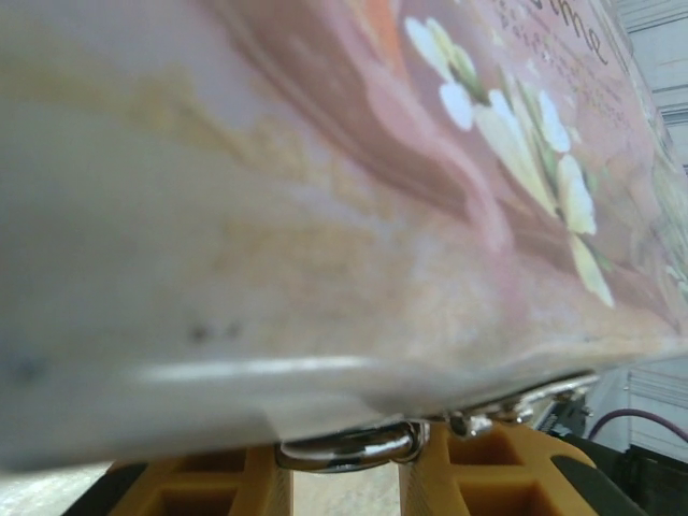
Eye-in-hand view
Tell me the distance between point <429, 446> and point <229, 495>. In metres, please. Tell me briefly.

roughly 0.03 meters

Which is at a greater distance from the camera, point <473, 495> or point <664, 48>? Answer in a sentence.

Point <664, 48> is the more distant one.

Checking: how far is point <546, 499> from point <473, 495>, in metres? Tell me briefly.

~0.01 meters

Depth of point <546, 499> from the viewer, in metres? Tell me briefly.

0.05 meters from the camera.

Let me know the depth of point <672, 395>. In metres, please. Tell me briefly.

0.62 meters.

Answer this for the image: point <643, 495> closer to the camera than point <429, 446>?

No.

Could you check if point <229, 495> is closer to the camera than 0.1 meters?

Yes.

